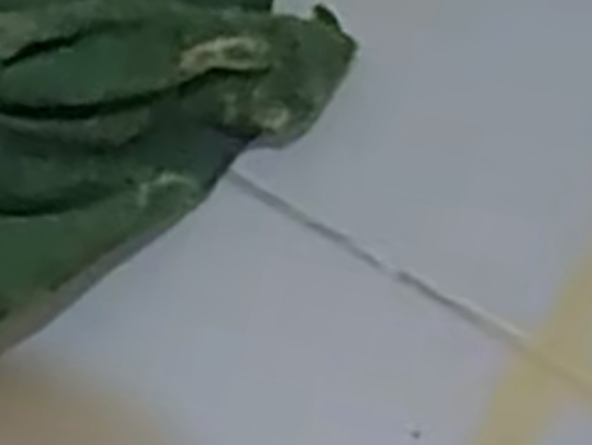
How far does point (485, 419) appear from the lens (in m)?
0.523

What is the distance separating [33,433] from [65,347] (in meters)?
0.030

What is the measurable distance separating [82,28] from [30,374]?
112 mm

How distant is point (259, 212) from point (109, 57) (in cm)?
7.8

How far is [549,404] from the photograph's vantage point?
1.737 ft

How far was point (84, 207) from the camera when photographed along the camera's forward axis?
0.508 metres

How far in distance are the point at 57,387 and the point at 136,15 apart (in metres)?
0.121

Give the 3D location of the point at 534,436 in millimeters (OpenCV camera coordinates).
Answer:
(75, 67, 523)

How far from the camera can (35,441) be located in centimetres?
51.0

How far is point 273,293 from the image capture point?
1.749 feet

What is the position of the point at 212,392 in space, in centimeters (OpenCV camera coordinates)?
(-2.7, 5.4, 51.9)

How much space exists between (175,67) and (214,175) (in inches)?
2.00

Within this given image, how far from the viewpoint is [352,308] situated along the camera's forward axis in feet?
1.748

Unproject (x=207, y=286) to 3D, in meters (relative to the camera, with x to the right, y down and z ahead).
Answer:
(-0.029, 0.021, 0.533)

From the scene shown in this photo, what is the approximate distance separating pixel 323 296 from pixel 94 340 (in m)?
0.076

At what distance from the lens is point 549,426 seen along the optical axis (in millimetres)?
525

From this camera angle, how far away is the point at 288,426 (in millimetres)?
517

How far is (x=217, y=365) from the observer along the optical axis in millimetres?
521
